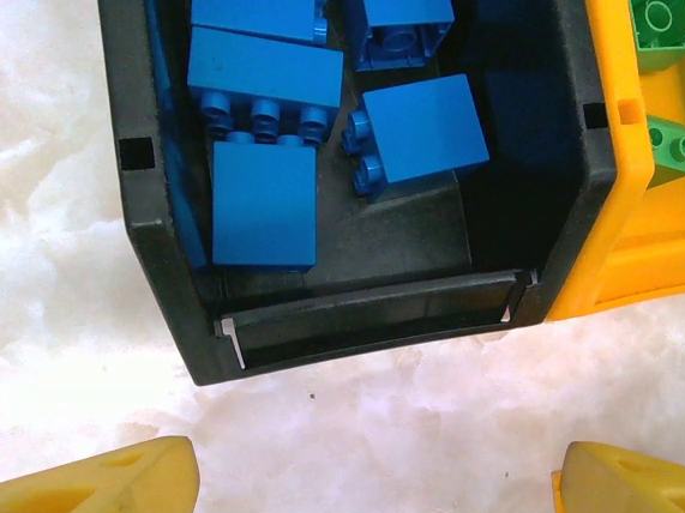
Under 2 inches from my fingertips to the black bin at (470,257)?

no

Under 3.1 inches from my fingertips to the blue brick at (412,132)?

no

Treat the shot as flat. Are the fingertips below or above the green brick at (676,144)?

below

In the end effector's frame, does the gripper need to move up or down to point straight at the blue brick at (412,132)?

up

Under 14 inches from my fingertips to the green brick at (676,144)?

yes

